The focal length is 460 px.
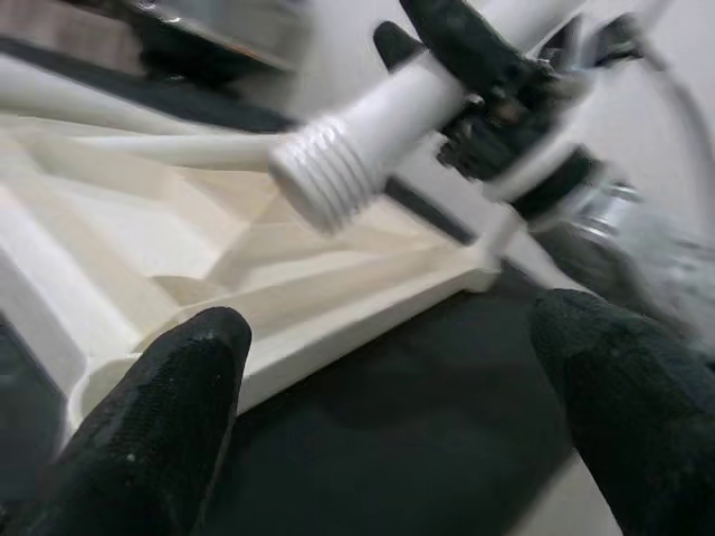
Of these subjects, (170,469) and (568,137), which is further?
(568,137)

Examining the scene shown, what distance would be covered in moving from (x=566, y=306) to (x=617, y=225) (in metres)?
0.19

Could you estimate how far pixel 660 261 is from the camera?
25.6 centimetres

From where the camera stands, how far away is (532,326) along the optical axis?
0.332 feet

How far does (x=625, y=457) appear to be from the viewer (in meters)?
0.07

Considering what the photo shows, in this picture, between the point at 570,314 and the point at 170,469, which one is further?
the point at 570,314

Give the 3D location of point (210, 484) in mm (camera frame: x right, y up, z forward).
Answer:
(-26, -37, 77)

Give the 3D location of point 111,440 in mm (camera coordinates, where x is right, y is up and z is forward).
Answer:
(-33, -23, 59)

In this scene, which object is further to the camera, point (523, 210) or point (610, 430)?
point (523, 210)

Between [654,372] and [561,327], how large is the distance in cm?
2.2

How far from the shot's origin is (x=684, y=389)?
63mm

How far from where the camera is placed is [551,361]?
0.09m

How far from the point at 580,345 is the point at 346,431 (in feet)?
0.63

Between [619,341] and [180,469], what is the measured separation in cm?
7.1

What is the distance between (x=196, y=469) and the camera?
0.230ft

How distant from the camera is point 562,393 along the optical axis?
86mm

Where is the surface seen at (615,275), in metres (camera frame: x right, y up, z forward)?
(0.147, -0.004, 0.264)

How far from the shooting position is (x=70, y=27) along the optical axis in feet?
3.08

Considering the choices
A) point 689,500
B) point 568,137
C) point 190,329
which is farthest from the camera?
point 568,137

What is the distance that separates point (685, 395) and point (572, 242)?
21.9 cm

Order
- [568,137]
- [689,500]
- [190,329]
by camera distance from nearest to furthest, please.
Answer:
[689,500], [190,329], [568,137]

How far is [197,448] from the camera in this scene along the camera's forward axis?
0.07 m
